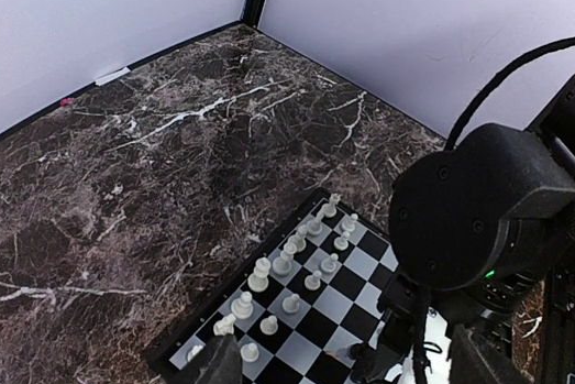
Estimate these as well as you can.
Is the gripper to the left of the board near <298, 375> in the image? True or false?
false
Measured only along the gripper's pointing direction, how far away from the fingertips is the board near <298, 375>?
around 12.0 cm
